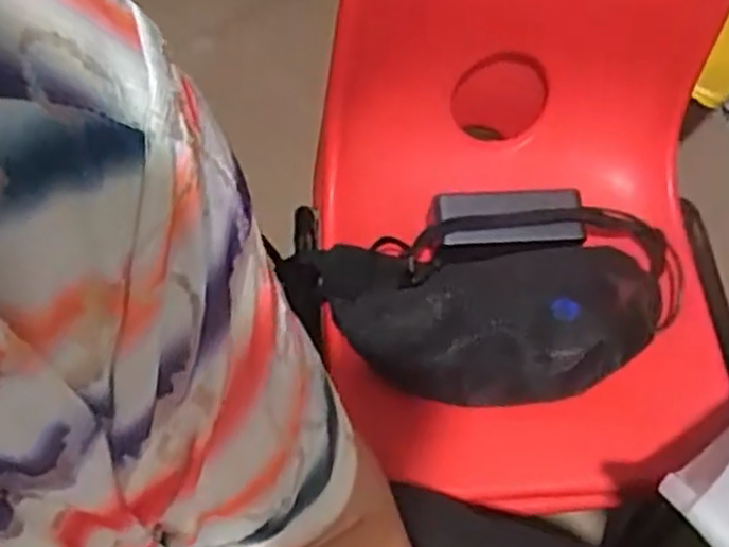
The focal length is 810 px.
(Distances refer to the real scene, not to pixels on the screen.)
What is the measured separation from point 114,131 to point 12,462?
0.091 meters

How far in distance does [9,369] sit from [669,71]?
22.09 inches

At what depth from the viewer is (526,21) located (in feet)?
2.065

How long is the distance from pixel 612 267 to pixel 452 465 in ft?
0.686

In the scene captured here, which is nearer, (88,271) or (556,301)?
(88,271)

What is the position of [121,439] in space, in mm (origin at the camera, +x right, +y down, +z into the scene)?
(-72, 49, 240)

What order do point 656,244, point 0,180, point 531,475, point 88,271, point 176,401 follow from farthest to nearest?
point 656,244 > point 531,475 > point 176,401 > point 88,271 > point 0,180

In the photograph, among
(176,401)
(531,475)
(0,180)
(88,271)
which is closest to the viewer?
(0,180)

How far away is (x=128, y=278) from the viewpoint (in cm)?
21.0

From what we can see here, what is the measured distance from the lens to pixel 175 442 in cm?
25.4

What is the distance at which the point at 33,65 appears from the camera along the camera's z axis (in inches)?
7.11

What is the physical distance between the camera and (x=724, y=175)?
134.2 cm

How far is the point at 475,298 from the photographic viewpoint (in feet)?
2.168

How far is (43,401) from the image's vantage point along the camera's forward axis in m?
0.207

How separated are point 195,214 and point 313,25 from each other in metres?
1.535

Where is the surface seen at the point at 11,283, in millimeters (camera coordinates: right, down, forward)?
(-82, 2, 190)

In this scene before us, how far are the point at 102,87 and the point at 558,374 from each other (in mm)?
513

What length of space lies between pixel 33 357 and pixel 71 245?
0.029 metres

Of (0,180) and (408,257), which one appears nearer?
(0,180)

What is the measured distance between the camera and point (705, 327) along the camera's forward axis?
2.228ft

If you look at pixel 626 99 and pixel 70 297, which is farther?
pixel 626 99

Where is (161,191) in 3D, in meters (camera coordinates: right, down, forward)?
(-0.053, -0.021, 0.212)

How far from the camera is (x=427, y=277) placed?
674 millimetres
